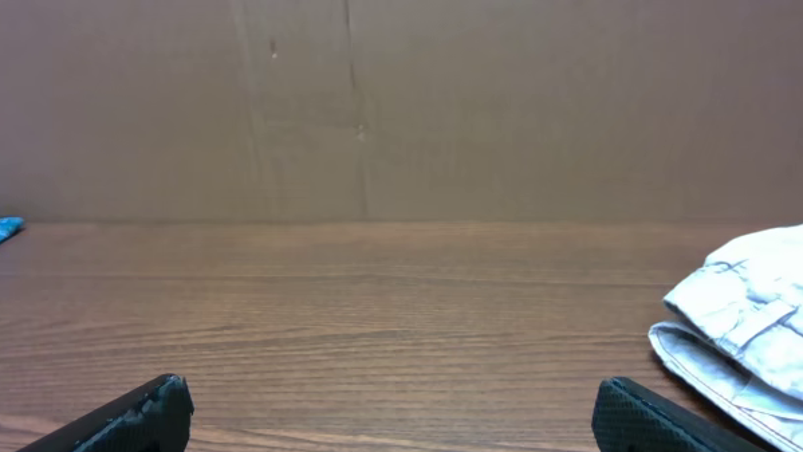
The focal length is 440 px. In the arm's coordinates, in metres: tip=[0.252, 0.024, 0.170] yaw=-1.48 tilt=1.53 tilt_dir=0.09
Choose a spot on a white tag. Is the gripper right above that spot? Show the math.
White tag: pixel (760, 397)
Where the gripper would land: below the image
Gap right in the image: about 0.227 m
Gap up in the image: about 0.132 m
Image right, in the arm's axes = (cos(yaw), sin(yaw)) = (cos(-1.48), sin(-1.48)) = (0.091, -0.996)
Image up, in the arm's axes = (-sin(yaw), cos(yaw)) = (0.996, 0.091)
Move = gap right * image right + gap up * image up = 0.227 * (0.091, -0.996) + 0.132 * (0.996, 0.091) = (0.152, -0.214) m
Goal = tip + move = (0.252, 0.024) + (0.152, -0.214) = (0.404, -0.190) m
Distance to move = sqrt(0.152^2 + (-0.214)^2) = 0.262 m
Lined up (within 0.02 m)? 0.262 >= 0.02, so no
